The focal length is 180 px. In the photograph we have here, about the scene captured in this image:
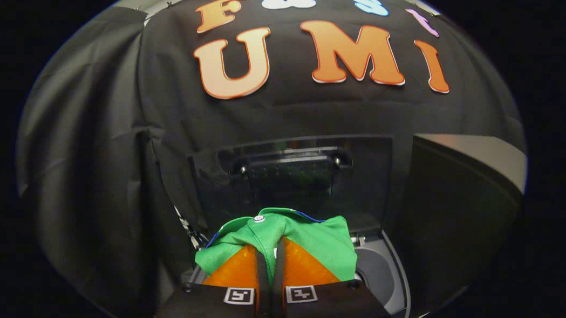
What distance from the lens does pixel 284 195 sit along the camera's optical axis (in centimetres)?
28.8

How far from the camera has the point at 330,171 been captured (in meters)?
0.275

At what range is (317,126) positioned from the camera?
590 mm

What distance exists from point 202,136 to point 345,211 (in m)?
0.624

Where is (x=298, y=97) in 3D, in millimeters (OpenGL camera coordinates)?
(55, 241, -567)

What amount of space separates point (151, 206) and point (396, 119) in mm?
1089

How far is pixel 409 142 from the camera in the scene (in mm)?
559

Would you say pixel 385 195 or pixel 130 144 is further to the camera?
pixel 130 144

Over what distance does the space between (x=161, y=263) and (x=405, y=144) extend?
128.8cm

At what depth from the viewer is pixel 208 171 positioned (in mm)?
286

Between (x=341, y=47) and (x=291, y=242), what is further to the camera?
(x=341, y=47)

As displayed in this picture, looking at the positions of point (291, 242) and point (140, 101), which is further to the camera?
point (140, 101)

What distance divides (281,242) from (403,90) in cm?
70.7

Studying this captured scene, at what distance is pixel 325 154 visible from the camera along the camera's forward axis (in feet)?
0.893

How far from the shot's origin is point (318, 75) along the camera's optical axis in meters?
0.532

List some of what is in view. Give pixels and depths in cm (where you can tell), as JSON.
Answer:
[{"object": "washing machine", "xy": [390, 281], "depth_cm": 18.3}, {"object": "green shirt", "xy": [293, 235]}, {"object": "raised dark lid", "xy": [293, 175], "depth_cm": 27.4}]

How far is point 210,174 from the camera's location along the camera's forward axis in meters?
0.287

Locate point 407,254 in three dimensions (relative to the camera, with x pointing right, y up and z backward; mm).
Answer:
(272, -222, -249)
